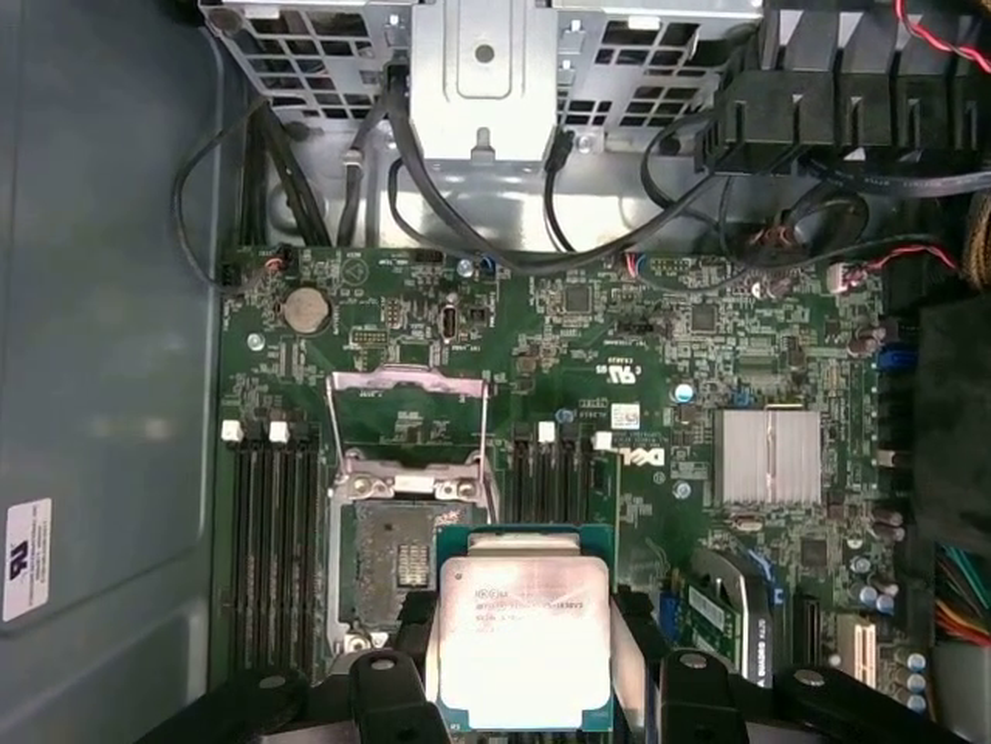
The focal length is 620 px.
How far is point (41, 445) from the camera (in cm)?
16.9
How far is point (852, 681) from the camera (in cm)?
10.5
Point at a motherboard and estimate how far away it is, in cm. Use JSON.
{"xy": [697, 422], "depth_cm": 28.0}
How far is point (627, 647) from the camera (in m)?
0.133
